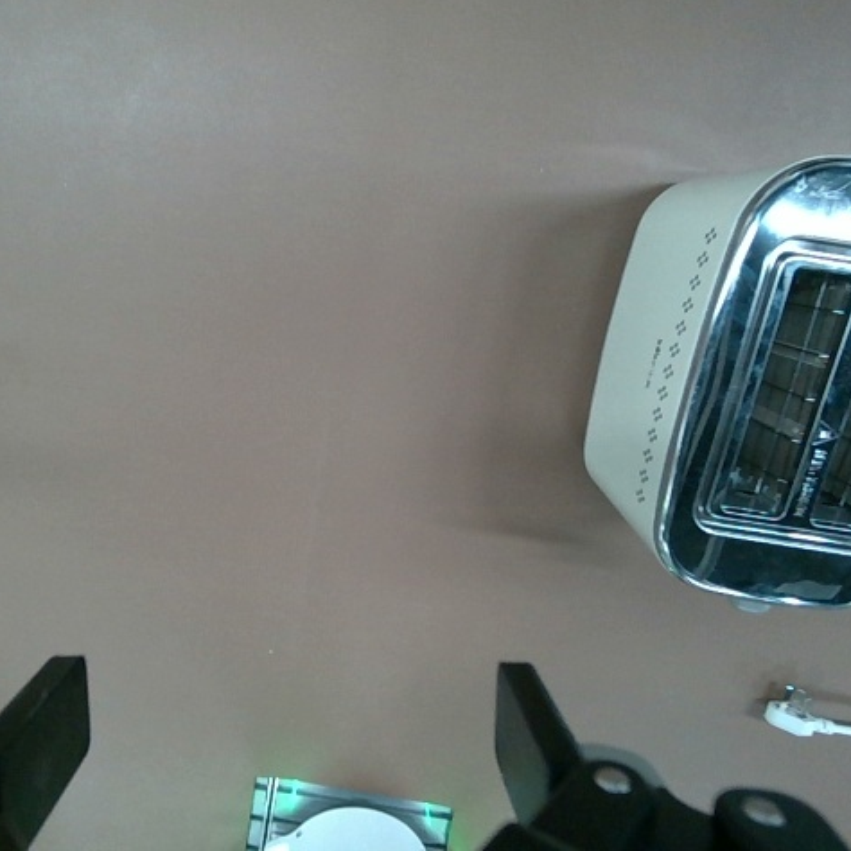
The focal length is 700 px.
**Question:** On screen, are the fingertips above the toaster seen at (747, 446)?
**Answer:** No.

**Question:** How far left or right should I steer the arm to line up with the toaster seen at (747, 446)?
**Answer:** Right: 25.6 cm.

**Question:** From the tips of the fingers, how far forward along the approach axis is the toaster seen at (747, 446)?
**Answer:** 25.2 cm.

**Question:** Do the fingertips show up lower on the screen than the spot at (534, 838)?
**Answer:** No.

